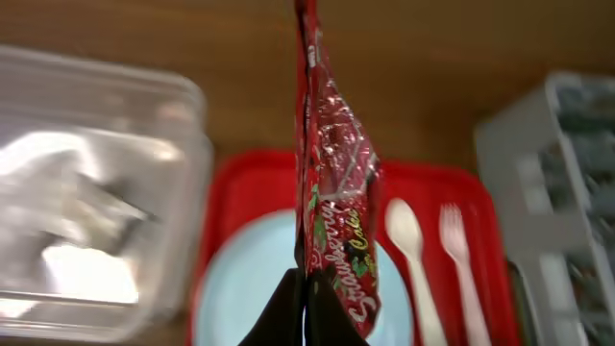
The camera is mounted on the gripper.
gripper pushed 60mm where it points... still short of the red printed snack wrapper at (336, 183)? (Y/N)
N

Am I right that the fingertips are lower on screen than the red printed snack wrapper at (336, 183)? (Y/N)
Y.

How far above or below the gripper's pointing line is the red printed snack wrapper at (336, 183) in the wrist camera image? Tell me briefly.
Approximately 16mm up.

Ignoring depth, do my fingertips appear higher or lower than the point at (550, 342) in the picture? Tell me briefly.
In the picture, the fingertips appear higher than the point at (550, 342).

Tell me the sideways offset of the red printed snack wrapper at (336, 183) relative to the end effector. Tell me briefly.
It's 12mm right.

